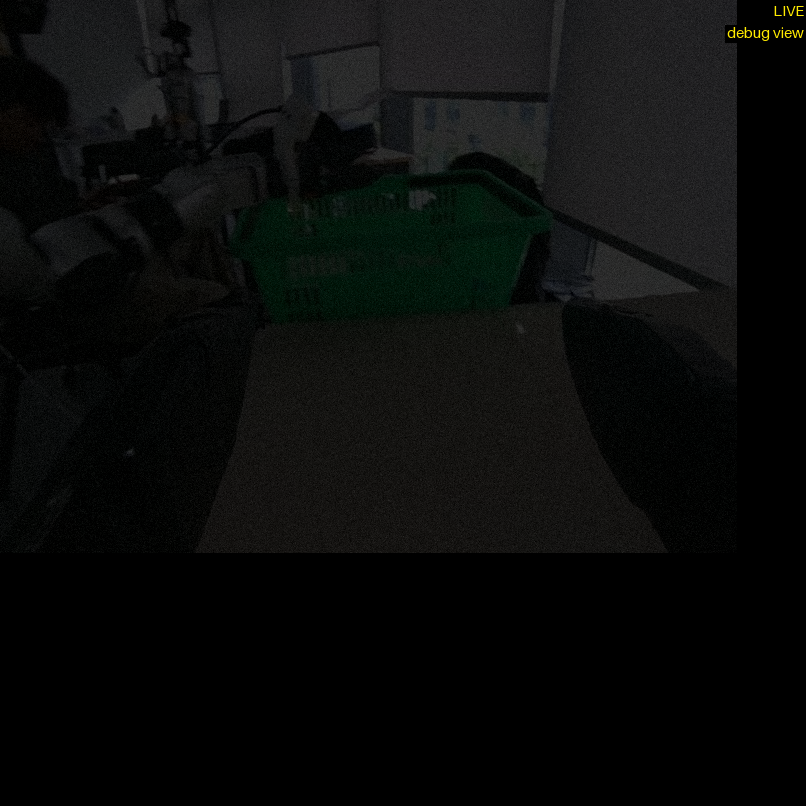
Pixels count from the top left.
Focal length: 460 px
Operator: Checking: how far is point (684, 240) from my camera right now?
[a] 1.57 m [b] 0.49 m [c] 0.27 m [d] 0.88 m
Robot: d
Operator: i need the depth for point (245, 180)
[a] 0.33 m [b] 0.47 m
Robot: b
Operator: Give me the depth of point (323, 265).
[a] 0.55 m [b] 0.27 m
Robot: a
